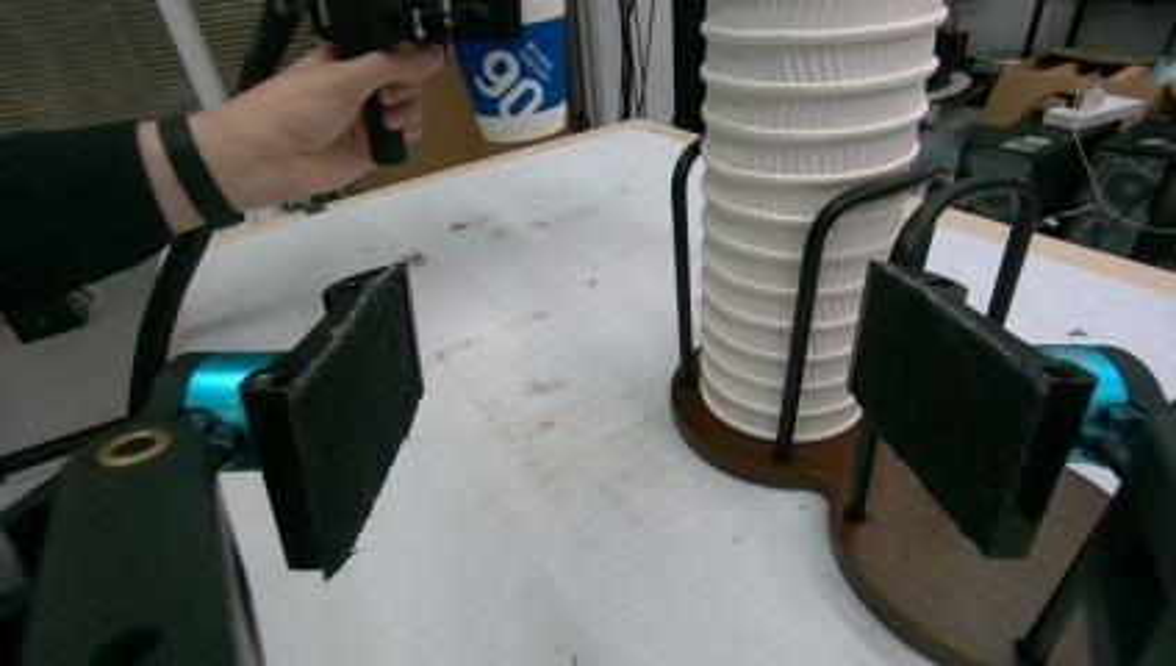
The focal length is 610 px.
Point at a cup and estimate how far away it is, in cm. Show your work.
Location: (511, 67)
Edges: (461, 70), (564, 70)
Span in pixels = 564 − 461 = 103 px
Physical span ≈ 6.3 cm
Distance from the camera = focal length × physical span / span in pixels = 610 × 6.3 / 103 = 37.3 cm
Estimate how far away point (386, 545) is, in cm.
25.3
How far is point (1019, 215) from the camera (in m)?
0.195
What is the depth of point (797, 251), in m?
0.214
